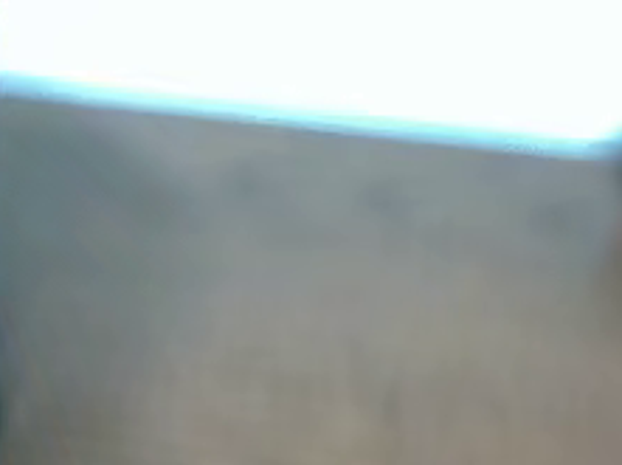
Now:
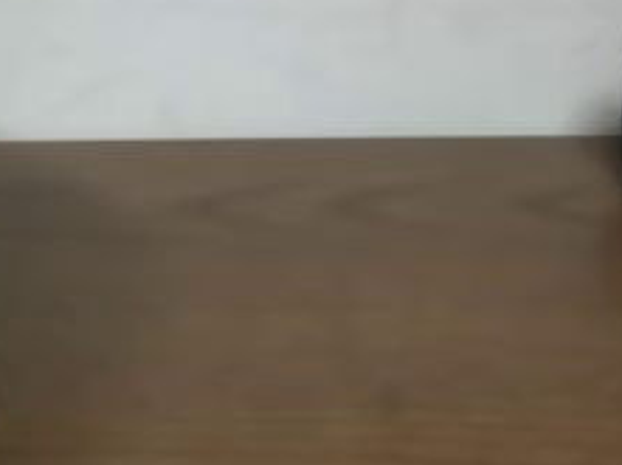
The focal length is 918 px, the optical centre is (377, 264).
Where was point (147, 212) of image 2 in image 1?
[187, 185]
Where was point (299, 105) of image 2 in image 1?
[340, 92]
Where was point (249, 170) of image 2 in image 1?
[285, 151]
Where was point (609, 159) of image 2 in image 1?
out of view
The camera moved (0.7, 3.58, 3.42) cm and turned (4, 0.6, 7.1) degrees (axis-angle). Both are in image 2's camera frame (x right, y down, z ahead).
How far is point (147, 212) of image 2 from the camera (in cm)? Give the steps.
Match in image 1: (187, 185)
Lens distortion: small
With the camera's turn undone = (187, 185) rotated by (-4, -0.6, -7.1) degrees = (173, 274)
Parallax in y = 274 - 212 = 62 px
Pixels from centre = 274 - 264 = 10 px
Depth = (focal length * move down - pixels from centre * move ahead) / parallax = (918 * 3.58 - 10 * 3.42) / 62 = (3286.44 - 34.2) / 62 = 3252.24 / 62 = 52.5 cm
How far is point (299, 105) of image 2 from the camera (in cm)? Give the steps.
Match in image 1: (340, 92)
Lens distortion: small
With the camera's turn undone = (340, 92) rotated by (-4, -0.6, -7.1) degrees = (314, 164)
Parallax in y = 164 - 105 = 59 px
Pixels from centre = 164 - 264 = -100 px
Depth = (focal length * move down - pixels from centre * move ahead) / parallax = (918 * 3.58 - (-100) * 3.42) / 59 = (3286.44 - (-342)) / 59 = 3628.44 / 59 = 61.5 cm
